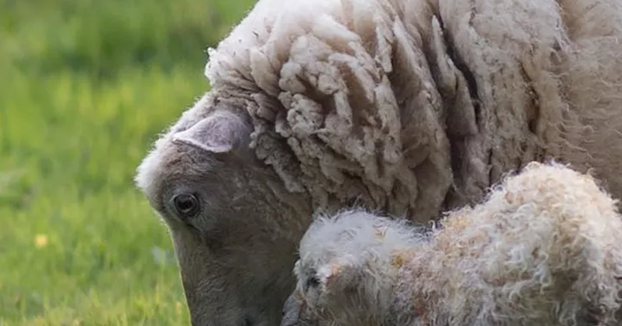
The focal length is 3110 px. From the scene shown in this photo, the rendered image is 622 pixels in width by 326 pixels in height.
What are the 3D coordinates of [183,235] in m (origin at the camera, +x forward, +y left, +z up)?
(8.86, 0.36, -0.21)

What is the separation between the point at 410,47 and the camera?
27.2ft

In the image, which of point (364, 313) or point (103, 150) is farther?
point (103, 150)

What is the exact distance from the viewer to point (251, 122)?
851cm

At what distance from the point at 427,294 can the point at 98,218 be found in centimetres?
830

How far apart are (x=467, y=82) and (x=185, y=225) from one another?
1.03 metres

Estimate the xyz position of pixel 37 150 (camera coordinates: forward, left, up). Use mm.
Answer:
(17525, 1541, 68)

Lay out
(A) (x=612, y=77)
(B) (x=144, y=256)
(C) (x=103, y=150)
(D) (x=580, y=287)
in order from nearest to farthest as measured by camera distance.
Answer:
(D) (x=580, y=287), (A) (x=612, y=77), (B) (x=144, y=256), (C) (x=103, y=150)

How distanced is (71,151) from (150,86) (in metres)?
1.91

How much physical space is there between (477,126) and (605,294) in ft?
6.11

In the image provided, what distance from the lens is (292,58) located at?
838 centimetres

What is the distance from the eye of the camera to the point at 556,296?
6383 millimetres

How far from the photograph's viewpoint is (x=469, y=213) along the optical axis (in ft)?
23.2

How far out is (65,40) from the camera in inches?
816

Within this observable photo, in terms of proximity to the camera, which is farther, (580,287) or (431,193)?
(431,193)

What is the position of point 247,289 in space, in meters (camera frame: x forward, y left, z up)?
(8.84, 0.18, -0.36)

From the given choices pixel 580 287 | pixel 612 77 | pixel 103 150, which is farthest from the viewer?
pixel 103 150

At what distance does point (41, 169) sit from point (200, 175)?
28.8 feet

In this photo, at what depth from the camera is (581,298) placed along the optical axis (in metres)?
6.37

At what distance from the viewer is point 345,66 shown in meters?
8.29

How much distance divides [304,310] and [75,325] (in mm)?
4632

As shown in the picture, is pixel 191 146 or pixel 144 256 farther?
pixel 144 256

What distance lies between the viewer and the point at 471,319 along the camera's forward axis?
6639mm
